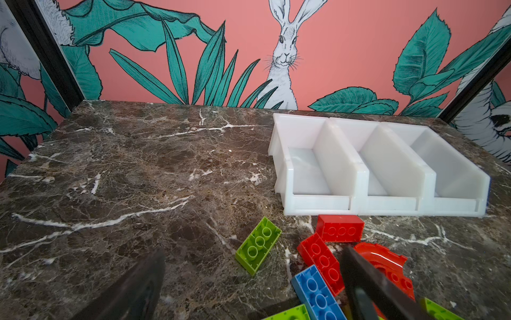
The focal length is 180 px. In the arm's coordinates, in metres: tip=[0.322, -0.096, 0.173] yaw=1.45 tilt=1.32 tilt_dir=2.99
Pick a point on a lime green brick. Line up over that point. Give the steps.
Lime green brick: pixel (259, 247)
Where the gripper would land: below the picture
Error right in the picture ≈ 0.032 m
Error up in the picture ≈ 0.064 m
Picture right, in the arm's axes = (cos(yaw), sin(yaw)) = (cos(1.45), sin(1.45)) = (0.121, 0.993)
Picture up, in the arm's axes = (-sin(yaw), cos(yaw)) = (-0.993, 0.121)
Move = error right · picture right + error up · picture up = 0.032 · (0.121, 0.993) + 0.064 · (-0.993, 0.121) = (-0.060, 0.040) m
New position = tip + move = (0.322, -0.096) + (-0.060, 0.040) = (0.262, -0.056) m
Length of the move = √((-0.060)² + 0.040²) = 0.072 m
Lined up before the move (within 0.02 m)? 0.072 ≥ 0.02, so no
